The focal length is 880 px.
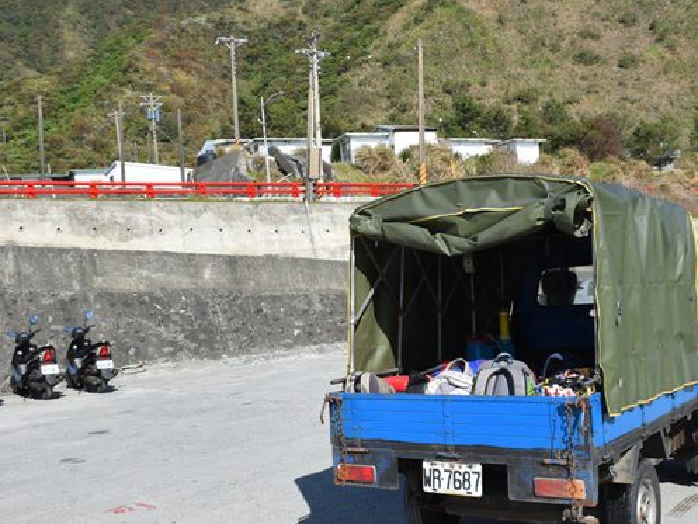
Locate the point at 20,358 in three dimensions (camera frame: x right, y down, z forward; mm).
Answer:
(-5537, 1643, 15231)

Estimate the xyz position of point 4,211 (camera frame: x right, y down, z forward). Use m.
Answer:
(-9.59, -1.40, 25.32)

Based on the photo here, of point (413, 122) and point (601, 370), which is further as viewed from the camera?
point (413, 122)

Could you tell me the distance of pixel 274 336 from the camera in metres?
20.9

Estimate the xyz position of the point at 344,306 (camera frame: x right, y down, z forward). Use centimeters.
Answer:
(-10, 116, 2260)

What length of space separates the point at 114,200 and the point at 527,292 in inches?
816

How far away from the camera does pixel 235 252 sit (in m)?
28.3

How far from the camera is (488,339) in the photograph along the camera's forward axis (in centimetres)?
804

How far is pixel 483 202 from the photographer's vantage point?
6.35 metres

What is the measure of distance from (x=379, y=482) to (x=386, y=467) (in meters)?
0.12

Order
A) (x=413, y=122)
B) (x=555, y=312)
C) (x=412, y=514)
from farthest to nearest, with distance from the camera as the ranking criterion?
(x=413, y=122), (x=555, y=312), (x=412, y=514)

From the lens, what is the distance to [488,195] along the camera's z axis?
6.36m

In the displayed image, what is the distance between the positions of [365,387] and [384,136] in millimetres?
55637

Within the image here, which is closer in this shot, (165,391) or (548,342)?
(548,342)

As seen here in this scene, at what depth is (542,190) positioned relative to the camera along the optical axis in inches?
240

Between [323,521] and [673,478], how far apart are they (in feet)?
11.0

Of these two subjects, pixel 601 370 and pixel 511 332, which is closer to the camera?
pixel 601 370

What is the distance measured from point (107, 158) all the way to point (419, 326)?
69196mm

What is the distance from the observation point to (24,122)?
78881 mm

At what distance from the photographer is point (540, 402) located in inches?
211

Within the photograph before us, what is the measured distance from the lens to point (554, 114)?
79167 mm

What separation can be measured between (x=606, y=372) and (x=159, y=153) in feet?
252

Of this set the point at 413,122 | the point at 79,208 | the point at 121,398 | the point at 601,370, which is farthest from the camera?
the point at 413,122
